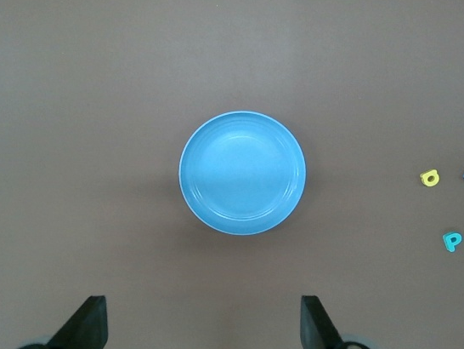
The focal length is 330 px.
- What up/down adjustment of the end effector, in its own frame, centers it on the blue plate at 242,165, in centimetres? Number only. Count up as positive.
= 5.0
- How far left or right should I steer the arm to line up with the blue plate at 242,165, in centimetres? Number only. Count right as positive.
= 3.7
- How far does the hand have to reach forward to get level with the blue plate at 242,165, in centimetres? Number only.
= 37.0
